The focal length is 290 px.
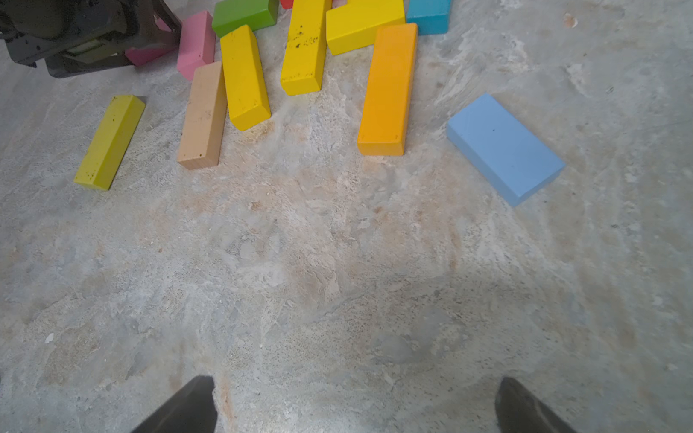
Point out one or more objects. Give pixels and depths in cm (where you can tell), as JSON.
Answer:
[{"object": "light blue block", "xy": [504, 146], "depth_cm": 16.0}, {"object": "magenta block", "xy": [145, 56]}]

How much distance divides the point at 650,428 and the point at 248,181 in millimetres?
260

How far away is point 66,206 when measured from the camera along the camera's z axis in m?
0.287

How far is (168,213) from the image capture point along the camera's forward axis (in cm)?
24.3

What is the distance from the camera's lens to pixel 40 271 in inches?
10.55

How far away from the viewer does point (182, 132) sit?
24.9 centimetres

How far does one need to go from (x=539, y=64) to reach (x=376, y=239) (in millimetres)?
150

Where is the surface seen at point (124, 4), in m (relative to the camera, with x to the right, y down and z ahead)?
(-0.183, -0.163, 0.245)

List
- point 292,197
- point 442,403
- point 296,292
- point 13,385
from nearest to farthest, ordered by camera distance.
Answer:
point 442,403
point 296,292
point 292,197
point 13,385

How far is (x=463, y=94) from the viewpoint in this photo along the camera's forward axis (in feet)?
0.641

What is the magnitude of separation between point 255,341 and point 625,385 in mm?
195

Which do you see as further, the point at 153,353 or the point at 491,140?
the point at 153,353

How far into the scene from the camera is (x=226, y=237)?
0.713 ft

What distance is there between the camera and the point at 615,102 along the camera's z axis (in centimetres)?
16.4

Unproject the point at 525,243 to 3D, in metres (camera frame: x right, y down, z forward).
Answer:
(0.099, 0.014, 0.156)

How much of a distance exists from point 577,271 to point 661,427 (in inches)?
2.58

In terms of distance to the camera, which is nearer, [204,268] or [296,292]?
[296,292]

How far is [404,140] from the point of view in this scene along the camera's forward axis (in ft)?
0.629
